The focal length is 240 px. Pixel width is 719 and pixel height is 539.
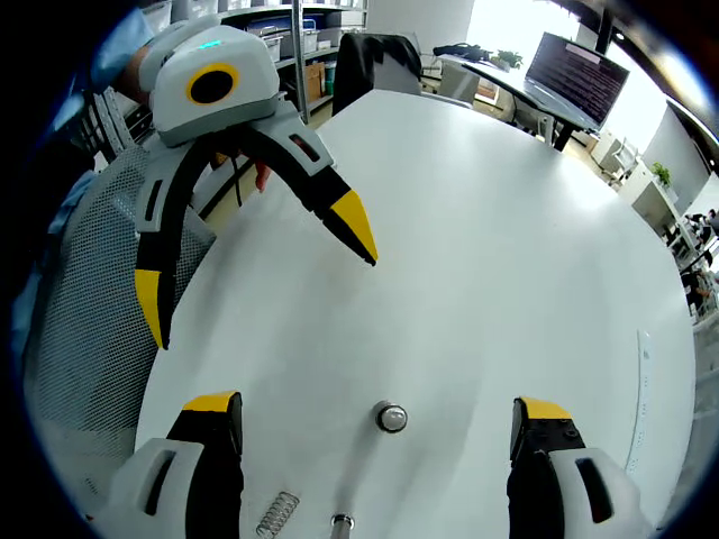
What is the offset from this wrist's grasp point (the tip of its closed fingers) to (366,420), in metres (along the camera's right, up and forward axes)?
(-0.006, -0.034, 0.023)

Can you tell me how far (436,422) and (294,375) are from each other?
11.0 cm

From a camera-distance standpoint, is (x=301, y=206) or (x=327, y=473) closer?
(x=327, y=473)

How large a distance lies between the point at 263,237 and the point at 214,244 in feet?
0.197

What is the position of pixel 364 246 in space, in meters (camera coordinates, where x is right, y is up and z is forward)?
(-0.003, 0.025, 0.152)

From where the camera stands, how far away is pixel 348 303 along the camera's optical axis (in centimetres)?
18.9

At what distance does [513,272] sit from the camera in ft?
0.687

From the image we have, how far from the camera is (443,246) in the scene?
21.8 centimetres

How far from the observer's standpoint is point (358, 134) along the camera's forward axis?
12.27 inches

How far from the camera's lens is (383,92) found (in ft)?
1.398

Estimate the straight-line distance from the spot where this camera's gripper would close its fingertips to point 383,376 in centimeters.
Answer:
3.9

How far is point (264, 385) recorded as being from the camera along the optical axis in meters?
0.155

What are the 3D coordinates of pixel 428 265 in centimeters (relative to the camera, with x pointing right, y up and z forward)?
(5.3, 1.7, 20.8)

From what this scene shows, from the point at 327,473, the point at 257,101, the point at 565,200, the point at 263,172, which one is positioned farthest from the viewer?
the point at 565,200

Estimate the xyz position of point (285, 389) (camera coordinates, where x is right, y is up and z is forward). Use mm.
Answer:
(-61, -77, 156)

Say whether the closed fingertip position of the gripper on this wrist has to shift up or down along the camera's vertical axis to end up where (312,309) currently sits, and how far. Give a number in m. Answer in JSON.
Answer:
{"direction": "up", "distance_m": 0.042}

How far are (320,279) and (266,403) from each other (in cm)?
11.0

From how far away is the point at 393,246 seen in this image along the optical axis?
0.216m

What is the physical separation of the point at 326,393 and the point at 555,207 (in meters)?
0.388

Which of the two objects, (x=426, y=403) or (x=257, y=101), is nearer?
(x=257, y=101)

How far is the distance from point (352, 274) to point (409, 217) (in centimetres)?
8.8

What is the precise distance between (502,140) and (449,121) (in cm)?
11.1

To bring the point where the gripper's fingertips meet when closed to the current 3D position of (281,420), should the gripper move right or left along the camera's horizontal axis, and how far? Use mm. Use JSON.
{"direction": "left", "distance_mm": 68}

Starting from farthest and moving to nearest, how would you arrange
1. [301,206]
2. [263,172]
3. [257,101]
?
[301,206]
[263,172]
[257,101]

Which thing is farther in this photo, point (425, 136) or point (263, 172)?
point (425, 136)

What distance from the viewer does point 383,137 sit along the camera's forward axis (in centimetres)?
30.9

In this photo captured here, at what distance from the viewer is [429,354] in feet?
0.564
